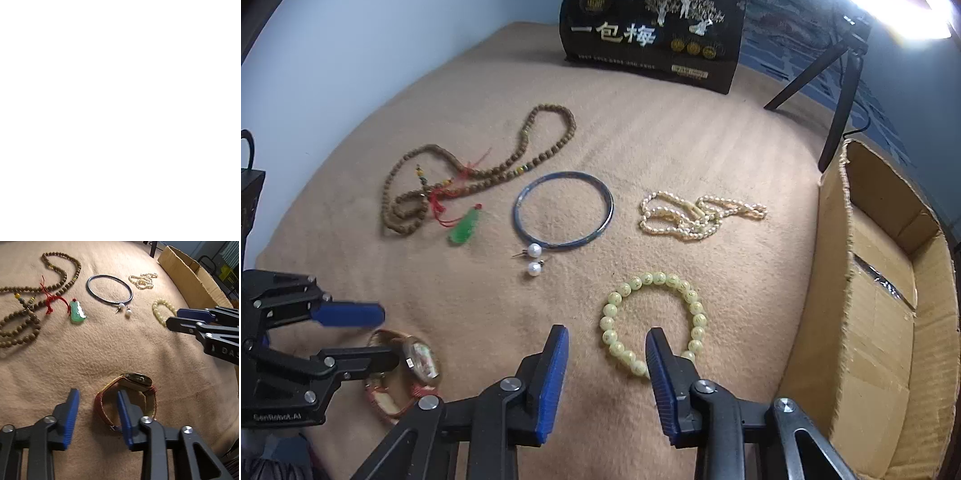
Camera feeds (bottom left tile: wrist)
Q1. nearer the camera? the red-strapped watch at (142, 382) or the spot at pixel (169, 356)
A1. The red-strapped watch at (142, 382) is closer.

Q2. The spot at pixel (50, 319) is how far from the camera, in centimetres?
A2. I'd estimate 13.7 centimetres.

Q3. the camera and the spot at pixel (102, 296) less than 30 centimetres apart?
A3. Yep

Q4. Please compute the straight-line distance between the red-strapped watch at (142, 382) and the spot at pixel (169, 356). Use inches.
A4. roughly 2.9 inches

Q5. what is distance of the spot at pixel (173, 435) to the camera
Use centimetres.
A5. It's about 7.4 centimetres away.

